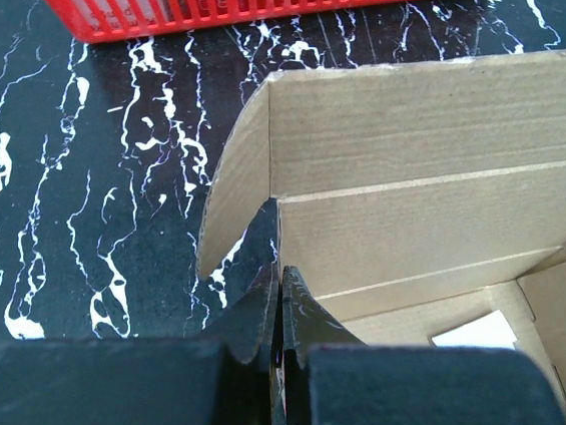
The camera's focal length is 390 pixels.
Question: Is the point at (464, 289) or the point at (451, 198) the nearer one?
A. the point at (451, 198) B. the point at (464, 289)
Answer: A

Question: How far away does the point at (342, 329) sit from the point where this was shot?
A. 37.0 cm B. 17.7 cm C. 4.1 cm D. 8.5 cm
Answer: D

Question: So how far is the point at (464, 289) from the point at (348, 312)?
A. 2.1 cm B. 16.2 cm C. 4.1 cm D. 8.1 cm
Answer: D

Question: Looking at this photo, is the point at (500, 274) or the point at (231, 158) farther from where the picture was taken?
A. the point at (231, 158) B. the point at (500, 274)
Answer: B

Question: What distance is the point at (348, 312) from the camera at?
A. 23.7 cm B. 5.9 cm C. 9.3 cm D. 14.9 cm
Answer: A

Question: If I'm looking through this camera, how far away is the point at (345, 74)?
A. 9.1 cm B. 4.4 cm
Answer: A

